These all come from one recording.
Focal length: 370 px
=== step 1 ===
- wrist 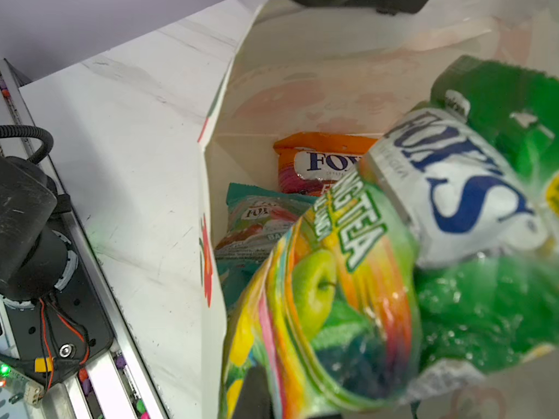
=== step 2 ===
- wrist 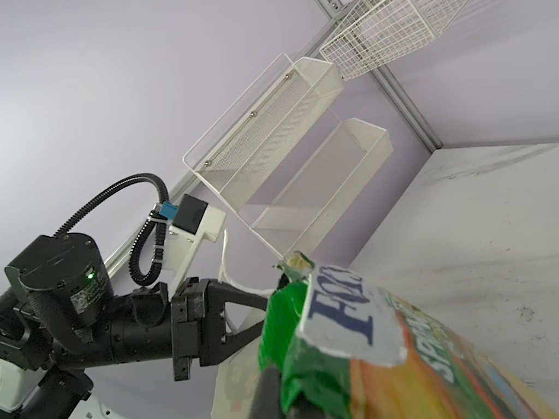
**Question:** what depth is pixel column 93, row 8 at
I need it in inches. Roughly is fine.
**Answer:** 27 inches

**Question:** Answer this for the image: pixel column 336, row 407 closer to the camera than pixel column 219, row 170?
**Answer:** yes

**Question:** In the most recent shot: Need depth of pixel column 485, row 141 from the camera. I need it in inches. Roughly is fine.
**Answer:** 32 inches

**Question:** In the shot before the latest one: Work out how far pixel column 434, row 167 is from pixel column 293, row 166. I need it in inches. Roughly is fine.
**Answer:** 11 inches

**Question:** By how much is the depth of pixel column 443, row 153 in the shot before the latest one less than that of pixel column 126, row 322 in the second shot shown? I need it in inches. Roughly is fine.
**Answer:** 10 inches

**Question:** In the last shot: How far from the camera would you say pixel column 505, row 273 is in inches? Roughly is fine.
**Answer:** 22 inches

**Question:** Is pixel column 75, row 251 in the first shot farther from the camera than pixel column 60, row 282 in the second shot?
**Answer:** yes

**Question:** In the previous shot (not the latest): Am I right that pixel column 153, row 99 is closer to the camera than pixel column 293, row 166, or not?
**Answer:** no

